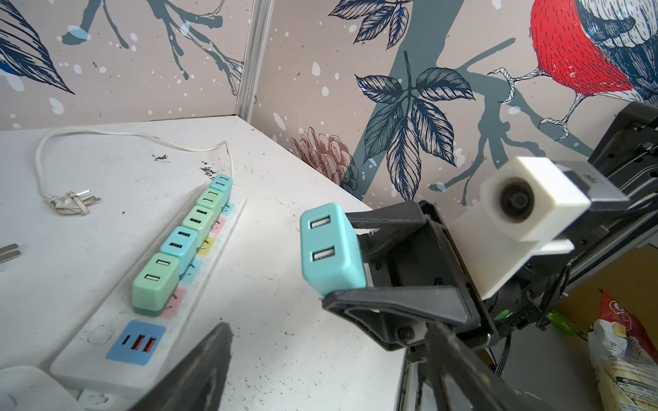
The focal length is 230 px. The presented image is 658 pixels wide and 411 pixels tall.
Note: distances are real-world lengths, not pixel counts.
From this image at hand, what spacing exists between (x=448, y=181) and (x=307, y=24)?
0.547 metres

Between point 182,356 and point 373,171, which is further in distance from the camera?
point 373,171

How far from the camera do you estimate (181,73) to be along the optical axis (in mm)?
598

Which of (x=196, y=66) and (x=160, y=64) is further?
(x=196, y=66)

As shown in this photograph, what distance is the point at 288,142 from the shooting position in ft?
2.600

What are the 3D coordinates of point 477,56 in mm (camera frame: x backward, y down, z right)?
(-487, -283, 316)

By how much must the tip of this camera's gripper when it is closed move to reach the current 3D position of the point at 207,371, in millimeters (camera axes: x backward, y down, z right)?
(18, 2, -39)

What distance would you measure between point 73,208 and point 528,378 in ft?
2.461

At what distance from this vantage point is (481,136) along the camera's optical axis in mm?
537

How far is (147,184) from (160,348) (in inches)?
11.47

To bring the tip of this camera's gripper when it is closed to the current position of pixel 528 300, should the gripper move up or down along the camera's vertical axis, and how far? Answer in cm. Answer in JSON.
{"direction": "down", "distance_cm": 4.0}

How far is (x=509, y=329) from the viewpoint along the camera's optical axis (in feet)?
0.772

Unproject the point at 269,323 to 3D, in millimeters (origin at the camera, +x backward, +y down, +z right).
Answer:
(-310, 154, -78)

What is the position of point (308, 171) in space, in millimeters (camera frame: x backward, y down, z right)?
(-684, -79, -55)

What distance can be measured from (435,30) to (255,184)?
50.7 centimetres

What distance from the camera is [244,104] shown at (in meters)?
0.806

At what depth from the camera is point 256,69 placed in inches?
29.59

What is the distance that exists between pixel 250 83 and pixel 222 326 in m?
0.825

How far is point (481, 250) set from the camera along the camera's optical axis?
5.87 inches

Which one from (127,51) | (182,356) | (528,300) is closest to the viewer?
(528,300)

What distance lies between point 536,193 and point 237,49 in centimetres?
81.2

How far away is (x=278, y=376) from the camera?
0.884 ft

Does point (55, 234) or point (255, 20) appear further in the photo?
point (255, 20)

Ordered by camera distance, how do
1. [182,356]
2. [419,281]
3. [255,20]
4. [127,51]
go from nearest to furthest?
1. [419,281]
2. [182,356]
3. [127,51]
4. [255,20]

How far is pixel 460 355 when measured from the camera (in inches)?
2.89

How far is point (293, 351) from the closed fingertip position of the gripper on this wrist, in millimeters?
244

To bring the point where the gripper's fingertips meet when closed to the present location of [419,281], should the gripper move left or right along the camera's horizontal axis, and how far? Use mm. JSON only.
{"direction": "right", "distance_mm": 67}
